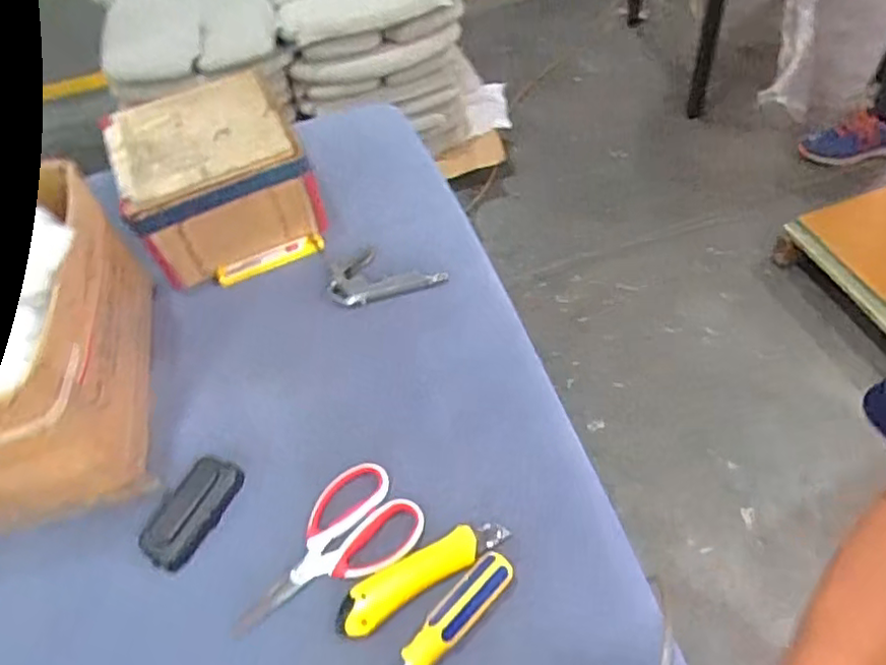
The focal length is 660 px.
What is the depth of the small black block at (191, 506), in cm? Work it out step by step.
Edges: (233, 462), (152, 564)
Real size across the line of sight ≈ 12.4 cm
Size in pixels = √((233 − 152)² + (564 − 462)²) = 130 px
Depth = focal length × real size ÷ size in pixels = 660 × 12.4 ÷ 130 = 63.0 cm
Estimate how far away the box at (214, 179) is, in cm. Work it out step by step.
Edges: (182, 90), (245, 280)
Real size across the line of sight ≈ 25.3 cm
Size in pixels = √((245 − 182)² + (280 − 90)²) = 200 px
Depth = focal length × real size ÷ size in pixels = 660 × 25.3 ÷ 200 = 83.5 cm
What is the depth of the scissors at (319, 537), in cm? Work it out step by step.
Edges: (235, 629), (425, 520)
Real size across the line of sight ≈ 19.4 cm
Size in pixels = √((425 − 235)² + (629 − 520)²) = 219 px
Depth = focal length × real size ÷ size in pixels = 660 × 19.4 ÷ 219 = 58.5 cm
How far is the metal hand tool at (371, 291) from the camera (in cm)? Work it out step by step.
Edges: (335, 302), (447, 273)
Real size across the line of sight ≈ 13.8 cm
Size in pixels = √((447 − 335)² + (302 − 273)²) = 116 px
Depth = focal length × real size ÷ size in pixels = 660 × 13.8 ÷ 116 = 78.5 cm
